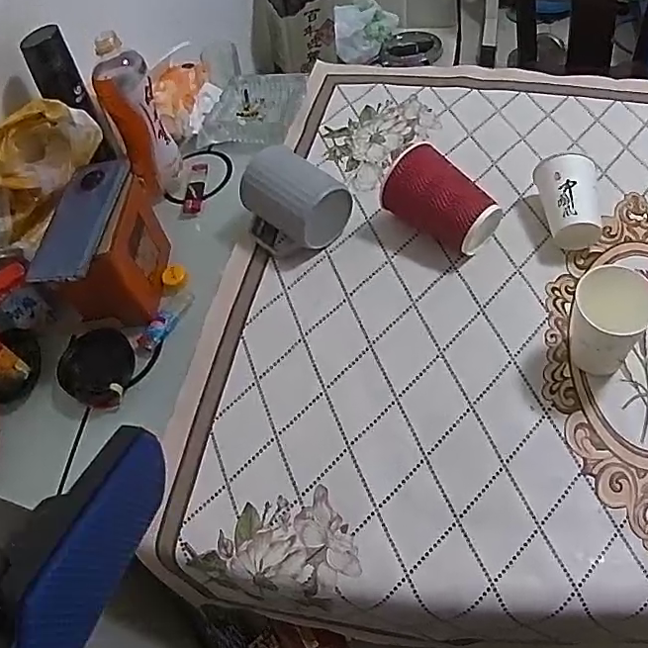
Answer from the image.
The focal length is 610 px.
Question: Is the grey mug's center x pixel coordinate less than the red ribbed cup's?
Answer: yes

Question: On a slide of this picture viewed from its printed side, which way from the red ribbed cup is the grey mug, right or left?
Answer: left

